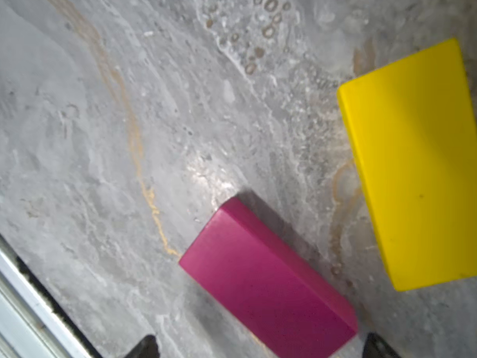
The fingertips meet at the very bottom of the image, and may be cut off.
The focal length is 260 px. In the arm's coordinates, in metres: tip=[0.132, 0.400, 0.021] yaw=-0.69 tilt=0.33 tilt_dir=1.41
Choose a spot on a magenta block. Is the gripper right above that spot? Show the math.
Magenta block: pixel (269, 286)
Spot straight below the gripper: (265, 350)
Gap right in the picture ≈ 0.002 m
Gap up in the picture ≈ 0.023 m
Picture right, in the arm's axes = (cos(yaw), sin(yaw)) = (cos(-0.69), sin(-0.69)) = (0.771, -0.637)
Picture up, in the arm's axes = (-sin(yaw), cos(yaw)) = (0.637, 0.771)
Move = gap right × picture right + gap up × picture up = 0.002 × (0.771, -0.637) + 0.023 × (0.637, 0.771) = (0.016, 0.016) m
Target = tip + move = (0.132, 0.400) + (0.016, 0.016) = (0.148, 0.416) m
Distance to move = √(0.016² + 0.016²) = 0.023 m
Lined up (within 0.02 m)? 0.023 ≥ 0.02, so no
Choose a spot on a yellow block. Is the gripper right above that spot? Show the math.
Yellow block: pixel (419, 166)
Spot straight below the gripper: (265, 350)
Gap right in the picture ≈ 0.044 m
Gap up in the picture ≈ 0.063 m
Picture right, in the arm's axes = (cos(yaw), sin(yaw)) = (cos(-0.69), sin(-0.69)) = (0.771, -0.637)
Picture up, in the arm's axes = (-sin(yaw), cos(yaw)) = (0.637, 0.771)
Move = gap right × picture right + gap up × picture up = 0.044 × (0.771, -0.637) + 0.063 × (0.637, 0.771) = (0.074, 0.021) m
Target = tip + move = (0.132, 0.400) + (0.074, 0.021) = (0.206, 0.421) m
Distance to move = √(0.074² + 0.021²) = 0.077 m
Lined up (within 0.02 m)? 0.077 ≥ 0.02, so no
